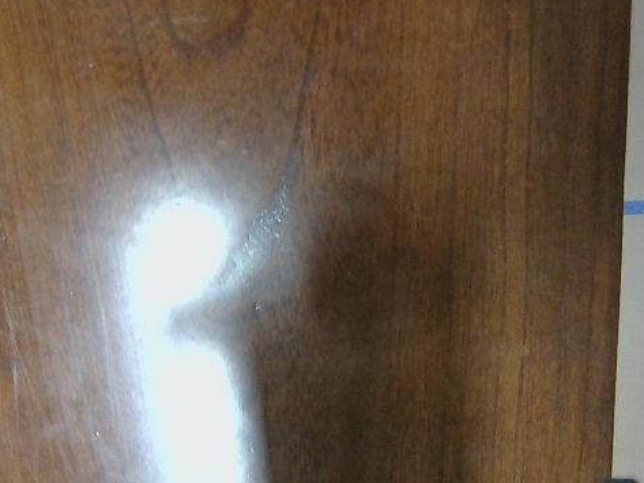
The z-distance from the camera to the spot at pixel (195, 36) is 9.2 inches.
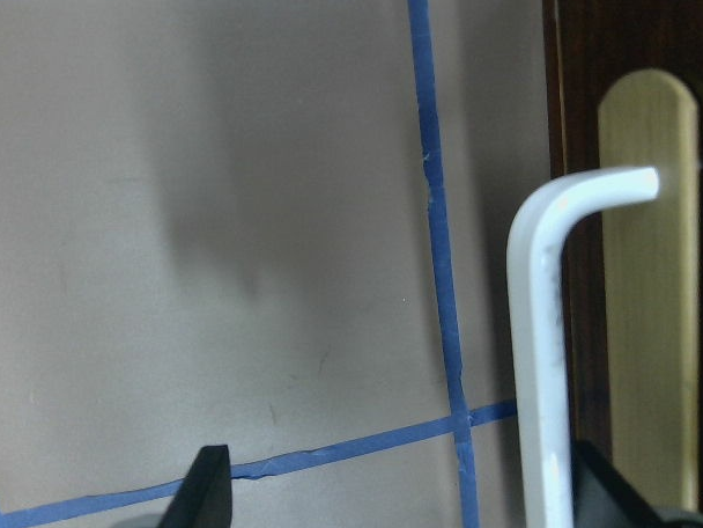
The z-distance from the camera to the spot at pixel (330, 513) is 11.6 inches.
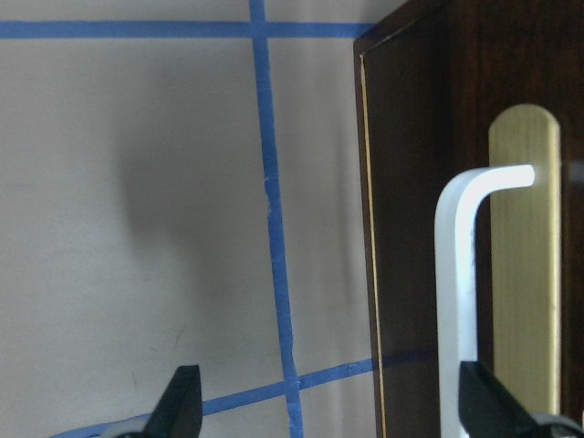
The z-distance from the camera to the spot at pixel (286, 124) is 11.1 inches.
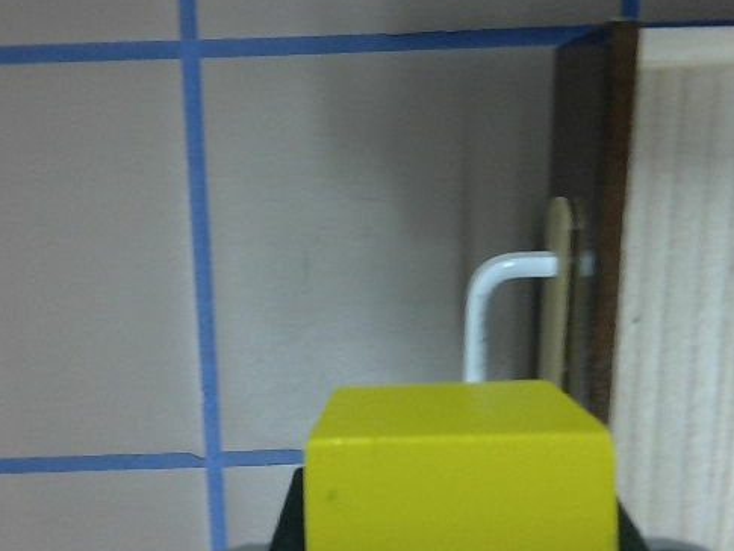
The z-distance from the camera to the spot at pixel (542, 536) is 4.5 inches.
